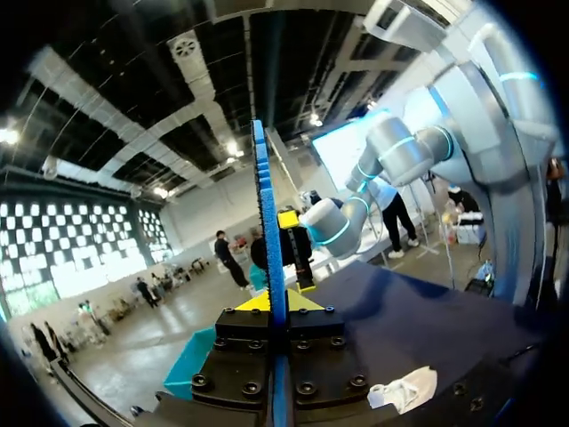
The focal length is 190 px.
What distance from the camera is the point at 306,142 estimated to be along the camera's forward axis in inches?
287.66

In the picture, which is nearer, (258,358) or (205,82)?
(258,358)

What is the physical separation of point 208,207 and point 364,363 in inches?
313.25

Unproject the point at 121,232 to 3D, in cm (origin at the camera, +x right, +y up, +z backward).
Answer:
(-709.2, -64.3, -596.7)

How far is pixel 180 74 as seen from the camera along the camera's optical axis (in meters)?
2.852

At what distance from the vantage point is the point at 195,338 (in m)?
0.640

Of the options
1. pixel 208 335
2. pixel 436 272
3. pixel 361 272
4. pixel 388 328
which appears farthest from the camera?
pixel 436 272

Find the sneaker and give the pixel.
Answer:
(404,390)

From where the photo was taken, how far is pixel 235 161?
7454 millimetres

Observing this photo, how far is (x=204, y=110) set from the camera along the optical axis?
166.47 inches

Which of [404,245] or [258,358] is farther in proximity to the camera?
[404,245]

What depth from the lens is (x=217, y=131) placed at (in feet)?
17.641

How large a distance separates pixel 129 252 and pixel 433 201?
10208 mm

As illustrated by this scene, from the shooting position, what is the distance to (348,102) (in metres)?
6.068

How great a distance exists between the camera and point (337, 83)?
5077 millimetres

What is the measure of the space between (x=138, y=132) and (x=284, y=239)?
5.476 metres

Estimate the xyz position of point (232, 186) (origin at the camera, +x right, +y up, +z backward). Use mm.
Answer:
(-2090, 1308, -7531)

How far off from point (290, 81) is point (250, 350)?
243.78 inches
